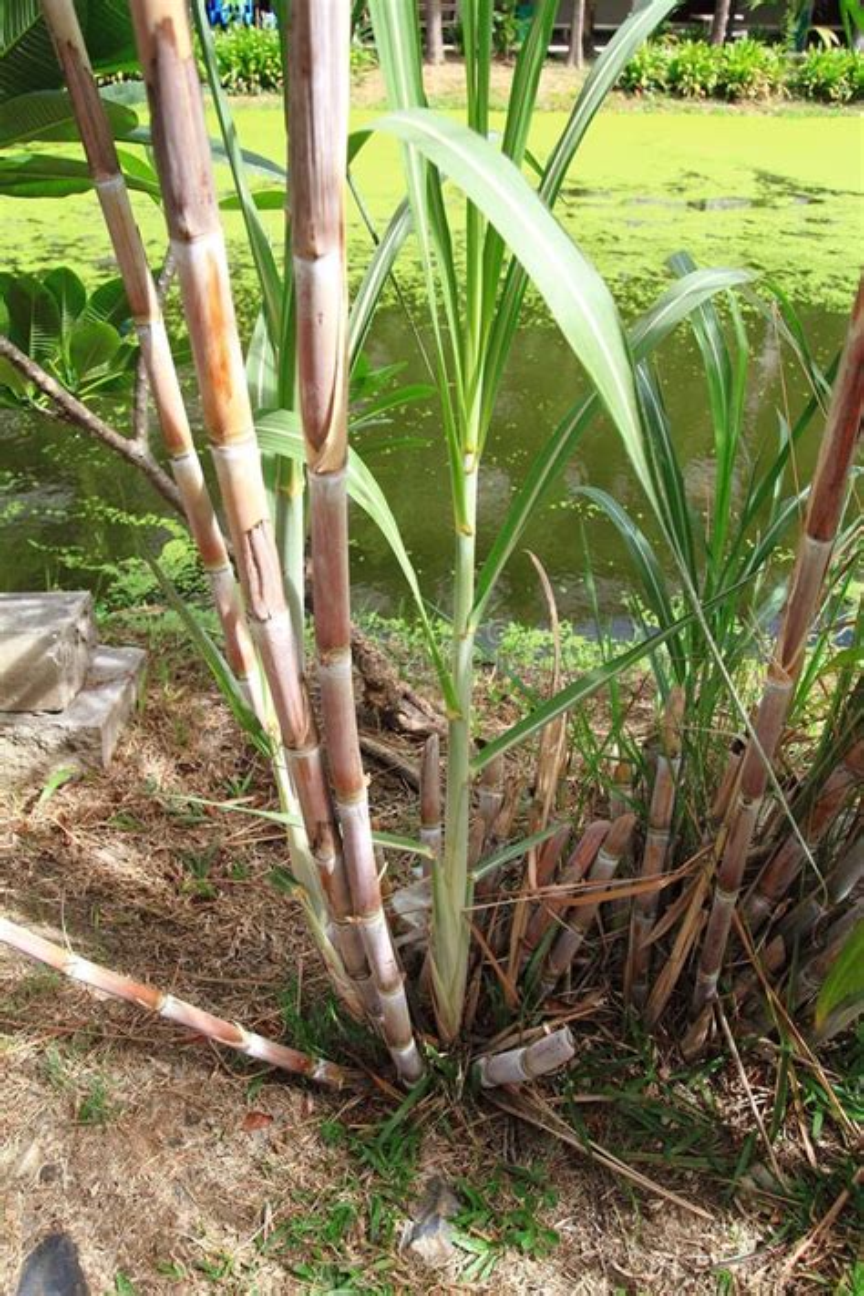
point-to-point distance the sugarcane leaf at 540,261–the spot at 414,1110 - 1.11 m
the sugarcane leaf at 540,261 camera distance - 1.09 m
range to the plant stem at 458,793 - 1.60 m
camera range to the spot at 487,168 - 1.08 m
distance camera to the spot at 414,1110 - 1.79 m
viewer distance to the spot at 613,1100 - 1.78 m
